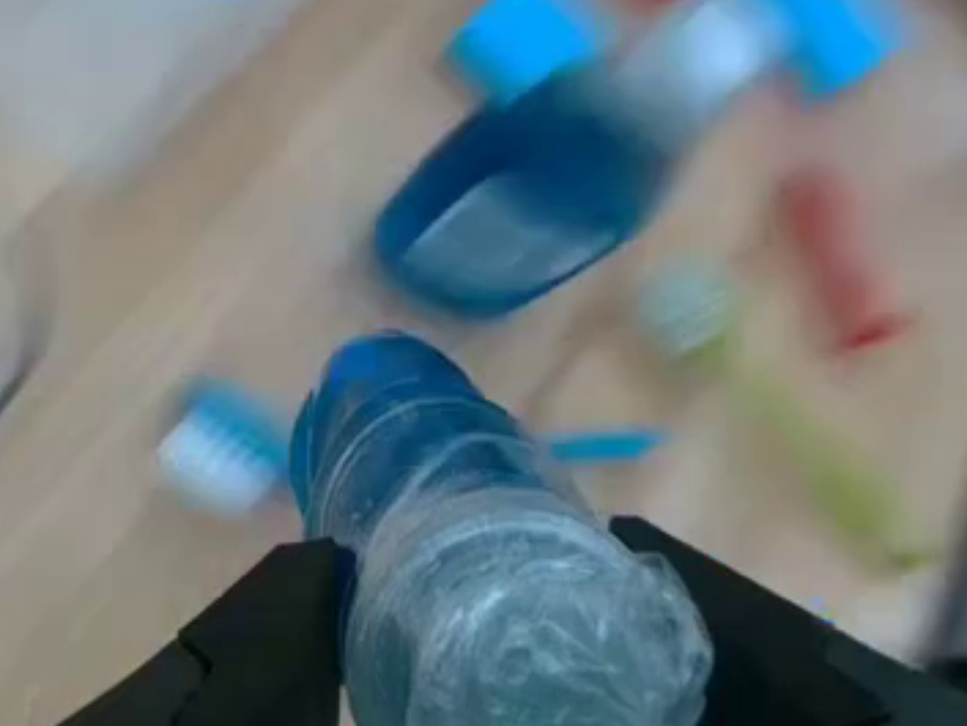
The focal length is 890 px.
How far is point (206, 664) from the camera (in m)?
0.070
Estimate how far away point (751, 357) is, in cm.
41.6
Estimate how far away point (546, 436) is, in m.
0.362
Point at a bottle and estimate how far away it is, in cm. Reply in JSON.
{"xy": [524, 647], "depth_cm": 7.3}
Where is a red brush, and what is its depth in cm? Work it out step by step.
Position in the image: (872, 321)
Edge pixels: (793, 168), (878, 343)
Size in pixels = sqrt((878 - 793)^2 + (343 - 168)^2) = 195 px
Actual size ≈ 9.9 cm
Depth = focal length * actual size / size in pixels = 890 * 9.9 / 195 = 45.2 cm
